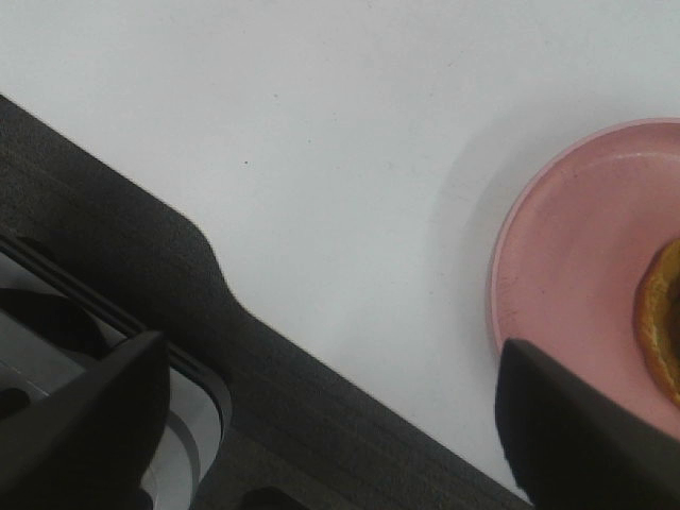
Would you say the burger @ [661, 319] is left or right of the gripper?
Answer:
right
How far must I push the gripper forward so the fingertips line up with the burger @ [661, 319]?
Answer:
145mm
